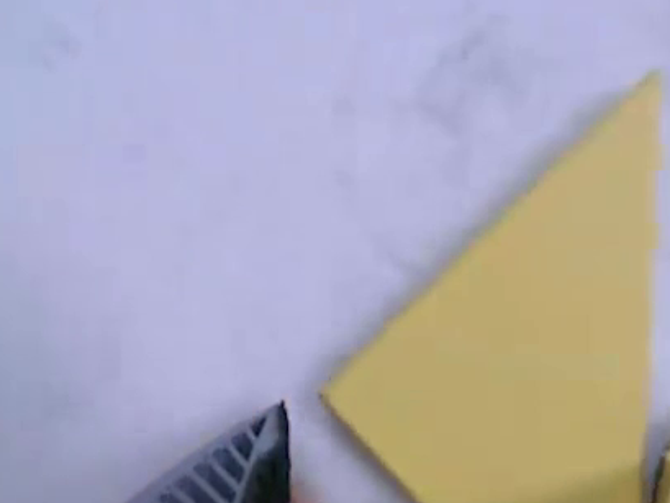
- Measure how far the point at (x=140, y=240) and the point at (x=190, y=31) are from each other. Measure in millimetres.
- The 3D distance between the point at (x=140, y=240) and the point at (x=190, y=31) comes to 36 mm.
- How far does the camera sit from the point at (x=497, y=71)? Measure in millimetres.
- The camera sees the point at (x=497, y=71) at a depth of 119 mm.
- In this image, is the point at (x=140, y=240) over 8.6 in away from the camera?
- no
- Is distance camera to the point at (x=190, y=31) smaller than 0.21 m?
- yes
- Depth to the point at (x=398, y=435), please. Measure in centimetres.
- The camera is separated from the point at (x=398, y=435) by 11.8 cm.
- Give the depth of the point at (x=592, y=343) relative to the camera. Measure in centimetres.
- Along the camera's viewing axis, the point at (x=592, y=343) is 11.4 cm out.
